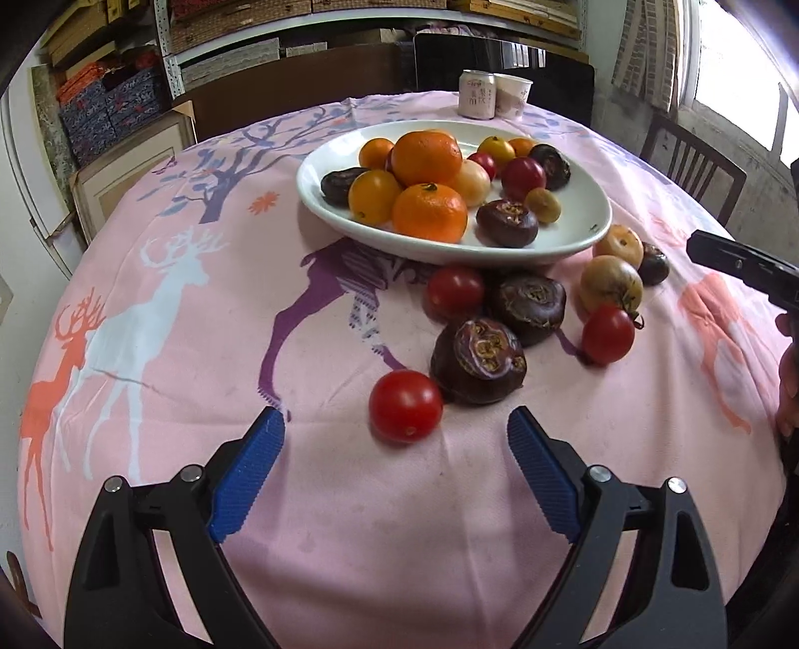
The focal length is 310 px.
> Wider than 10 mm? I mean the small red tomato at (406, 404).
yes
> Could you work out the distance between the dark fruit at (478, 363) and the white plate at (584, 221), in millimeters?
Somewhere around 163 mm.
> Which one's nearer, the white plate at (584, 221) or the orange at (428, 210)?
Pretty sure it's the orange.
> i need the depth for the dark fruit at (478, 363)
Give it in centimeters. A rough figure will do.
About 12 cm.
